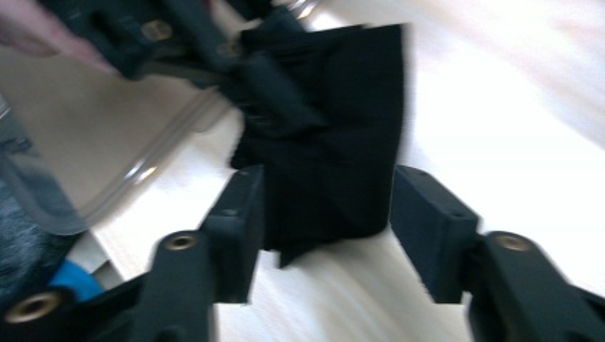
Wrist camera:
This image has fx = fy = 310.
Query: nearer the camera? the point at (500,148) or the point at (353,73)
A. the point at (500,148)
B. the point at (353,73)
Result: B
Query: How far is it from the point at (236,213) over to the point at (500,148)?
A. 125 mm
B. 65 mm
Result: A
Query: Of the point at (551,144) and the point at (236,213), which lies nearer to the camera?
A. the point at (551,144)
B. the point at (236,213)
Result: B
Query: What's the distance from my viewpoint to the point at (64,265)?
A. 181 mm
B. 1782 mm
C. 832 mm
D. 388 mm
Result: A
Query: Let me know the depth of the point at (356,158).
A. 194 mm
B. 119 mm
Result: B
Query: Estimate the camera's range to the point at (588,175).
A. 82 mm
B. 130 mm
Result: B
